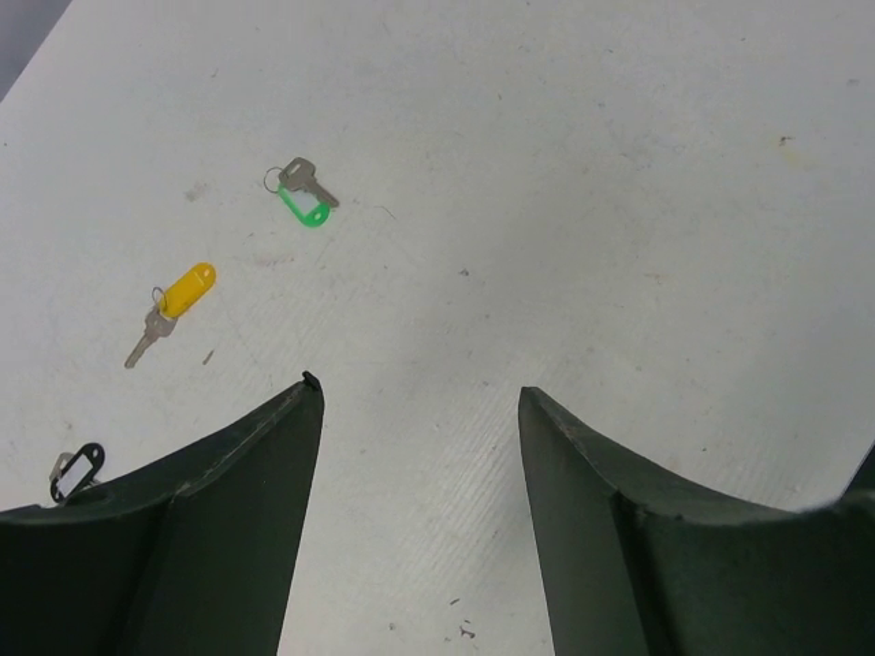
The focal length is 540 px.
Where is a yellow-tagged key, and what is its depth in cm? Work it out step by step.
Position in the image: (196, 283)
Edges: (161, 313), (213, 268)
Span in the image = sqrt((213 - 161)**2 + (313 - 268)**2) = 69 px
Real span ~ 5.0 cm
Distance = focal length * real span / span in the image = 540 * 5.0 / 69 = 39.1 cm
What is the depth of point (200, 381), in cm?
36.4
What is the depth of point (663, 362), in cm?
28.5
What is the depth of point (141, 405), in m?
0.373
